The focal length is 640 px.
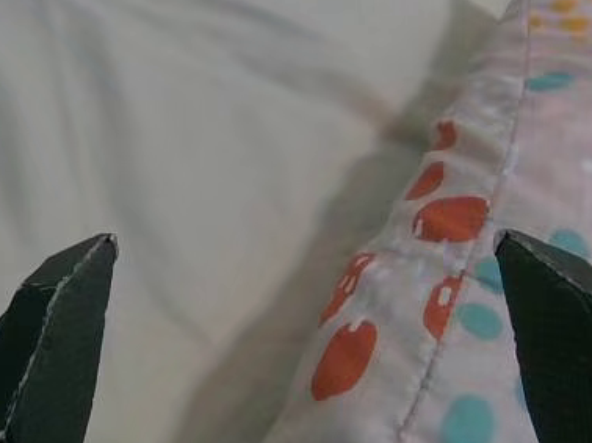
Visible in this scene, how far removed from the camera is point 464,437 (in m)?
0.168

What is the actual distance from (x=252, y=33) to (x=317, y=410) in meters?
0.314

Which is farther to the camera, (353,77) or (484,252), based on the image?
(353,77)

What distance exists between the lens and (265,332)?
26.9 centimetres

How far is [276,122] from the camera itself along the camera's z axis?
1.247 ft

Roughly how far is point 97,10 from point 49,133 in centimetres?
13.8

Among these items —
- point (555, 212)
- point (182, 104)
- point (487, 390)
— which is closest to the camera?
point (487, 390)

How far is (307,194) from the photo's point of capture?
33.7 cm

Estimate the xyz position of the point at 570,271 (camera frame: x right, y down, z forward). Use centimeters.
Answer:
(3.9, 0.7, 9.7)

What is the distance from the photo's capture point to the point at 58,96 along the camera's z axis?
1.135ft

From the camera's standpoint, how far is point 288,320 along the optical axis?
275 millimetres

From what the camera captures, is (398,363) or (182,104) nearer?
(398,363)

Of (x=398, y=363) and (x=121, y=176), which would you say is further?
(x=121, y=176)

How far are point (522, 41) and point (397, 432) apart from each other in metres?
0.248

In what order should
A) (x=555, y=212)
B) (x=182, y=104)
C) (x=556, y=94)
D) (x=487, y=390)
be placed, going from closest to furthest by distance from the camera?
(x=487, y=390), (x=555, y=212), (x=556, y=94), (x=182, y=104)

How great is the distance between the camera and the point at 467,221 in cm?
23.3

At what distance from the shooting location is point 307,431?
18.1 cm

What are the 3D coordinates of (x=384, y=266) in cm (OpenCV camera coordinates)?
(3.1, 1.6, 23.1)

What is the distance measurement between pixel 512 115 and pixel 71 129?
8.63 inches

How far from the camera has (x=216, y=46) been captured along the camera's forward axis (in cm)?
42.2

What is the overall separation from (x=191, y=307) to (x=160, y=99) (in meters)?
0.152

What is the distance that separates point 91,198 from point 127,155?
3.8cm

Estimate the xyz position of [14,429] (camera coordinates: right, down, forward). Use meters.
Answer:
(-0.030, 0.023, 0.067)
